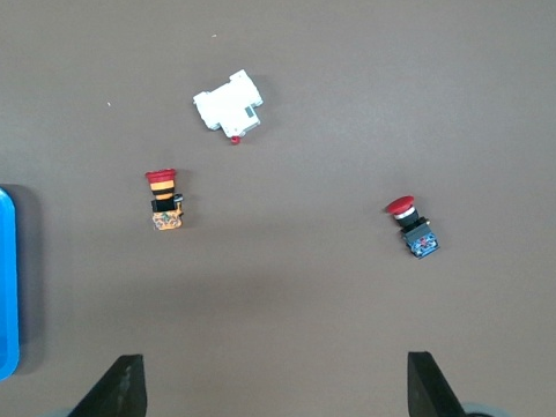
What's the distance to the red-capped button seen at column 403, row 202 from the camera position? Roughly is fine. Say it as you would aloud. Fifty-eight centimetres.
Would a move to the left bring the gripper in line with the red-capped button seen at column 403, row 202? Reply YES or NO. NO.
